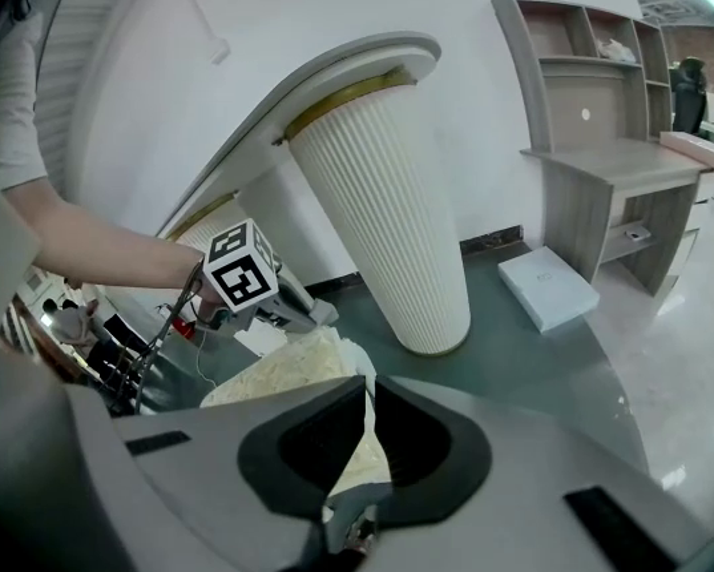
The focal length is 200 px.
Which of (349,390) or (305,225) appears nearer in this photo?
(349,390)

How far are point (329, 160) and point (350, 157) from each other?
0.126ft

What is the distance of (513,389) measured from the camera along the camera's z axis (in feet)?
1.44

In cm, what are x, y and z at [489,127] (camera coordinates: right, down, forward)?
(49.3, -59.2, 53.2)

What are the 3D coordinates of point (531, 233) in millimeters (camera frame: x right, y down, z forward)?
(843, -246, 759)

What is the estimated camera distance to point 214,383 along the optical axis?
116.2 cm

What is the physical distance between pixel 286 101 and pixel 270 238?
91.5 centimetres

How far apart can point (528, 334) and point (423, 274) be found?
0.45m

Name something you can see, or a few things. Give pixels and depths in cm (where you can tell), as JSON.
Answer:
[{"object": "wooden desk", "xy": [605, 184]}, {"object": "flat white box", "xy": [545, 287], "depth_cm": 53.0}, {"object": "seat", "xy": [279, 370], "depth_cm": 30.6}, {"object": "big white fluted column", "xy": [379, 224], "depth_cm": 36.3}]

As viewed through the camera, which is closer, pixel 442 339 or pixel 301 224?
pixel 442 339

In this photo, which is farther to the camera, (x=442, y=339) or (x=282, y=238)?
(x=282, y=238)

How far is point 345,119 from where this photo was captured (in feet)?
0.79

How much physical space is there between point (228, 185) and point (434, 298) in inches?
26.12

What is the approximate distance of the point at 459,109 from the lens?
52.1cm

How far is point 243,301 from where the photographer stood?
229 mm

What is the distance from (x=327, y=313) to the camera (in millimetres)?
354

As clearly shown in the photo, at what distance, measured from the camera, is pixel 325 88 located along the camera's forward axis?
190mm

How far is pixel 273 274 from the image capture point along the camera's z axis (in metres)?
0.23
